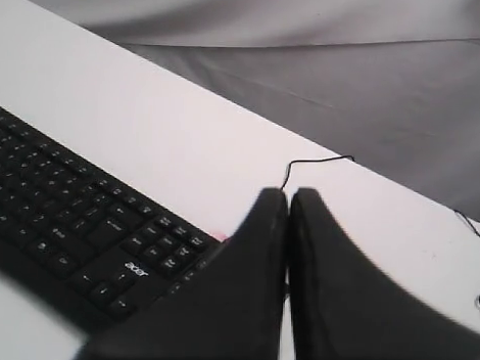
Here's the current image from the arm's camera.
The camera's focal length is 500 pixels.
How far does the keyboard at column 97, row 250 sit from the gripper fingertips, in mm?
362 mm

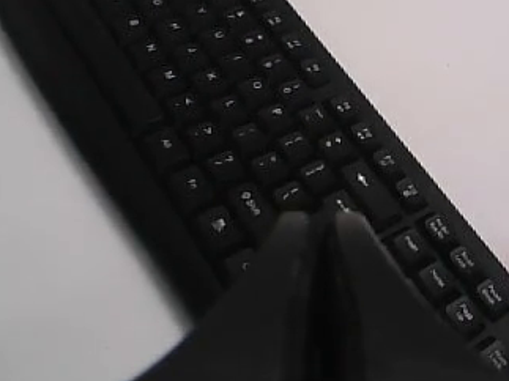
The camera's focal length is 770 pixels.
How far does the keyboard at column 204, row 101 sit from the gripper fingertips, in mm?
275 mm

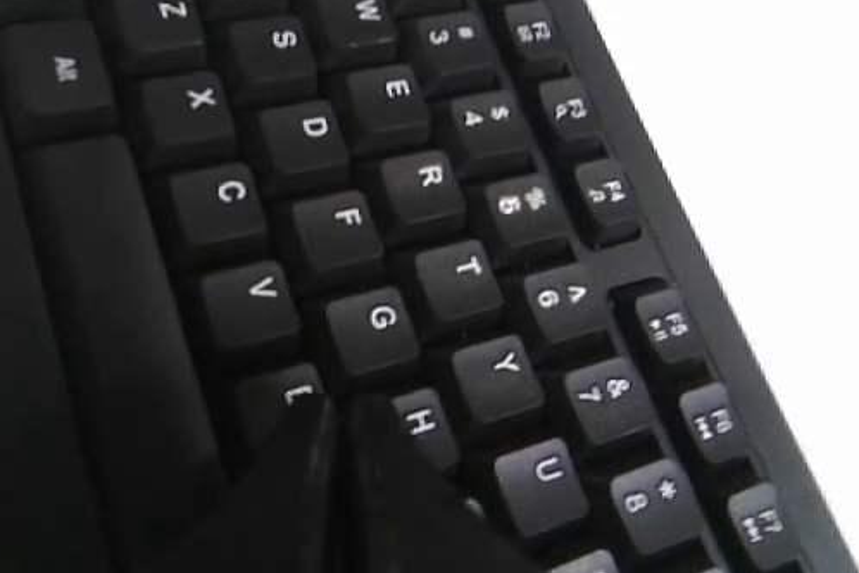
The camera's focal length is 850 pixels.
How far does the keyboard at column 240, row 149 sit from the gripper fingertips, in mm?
67 mm

